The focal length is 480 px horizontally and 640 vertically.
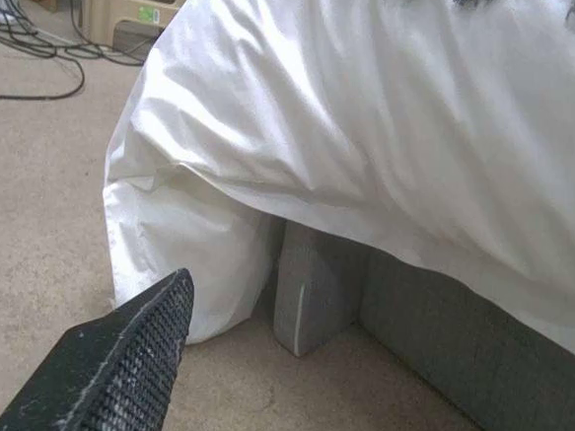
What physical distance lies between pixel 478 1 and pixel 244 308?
32.6 centimetres

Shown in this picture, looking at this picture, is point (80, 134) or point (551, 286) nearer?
point (551, 286)

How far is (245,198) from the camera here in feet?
1.433

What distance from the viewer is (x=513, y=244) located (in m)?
0.303

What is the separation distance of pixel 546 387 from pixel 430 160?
209mm

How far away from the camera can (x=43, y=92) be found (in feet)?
3.313

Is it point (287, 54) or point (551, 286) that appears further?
point (287, 54)

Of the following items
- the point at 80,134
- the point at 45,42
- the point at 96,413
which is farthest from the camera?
the point at 45,42

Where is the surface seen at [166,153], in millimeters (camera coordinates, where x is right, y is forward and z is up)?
(-102, 430, 39)

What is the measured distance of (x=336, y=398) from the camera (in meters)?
0.474

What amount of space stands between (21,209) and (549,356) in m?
0.639

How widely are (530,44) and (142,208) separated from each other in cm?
33.5

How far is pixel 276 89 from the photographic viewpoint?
41.0cm

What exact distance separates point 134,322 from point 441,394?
461mm

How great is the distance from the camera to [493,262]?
0.329 m

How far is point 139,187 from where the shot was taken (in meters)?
0.452

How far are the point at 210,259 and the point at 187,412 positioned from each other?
10.8 centimetres

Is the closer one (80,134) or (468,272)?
(468,272)

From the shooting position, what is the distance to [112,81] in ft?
3.868

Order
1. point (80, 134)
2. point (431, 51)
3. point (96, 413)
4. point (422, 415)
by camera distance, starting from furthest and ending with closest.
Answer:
point (80, 134) > point (422, 415) > point (431, 51) > point (96, 413)

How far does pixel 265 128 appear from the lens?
0.414 metres

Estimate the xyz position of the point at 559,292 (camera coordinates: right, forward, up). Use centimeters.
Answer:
(17.7, 29.1, -3.7)

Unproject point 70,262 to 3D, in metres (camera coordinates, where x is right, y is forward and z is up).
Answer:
(-0.249, 0.590, -0.043)
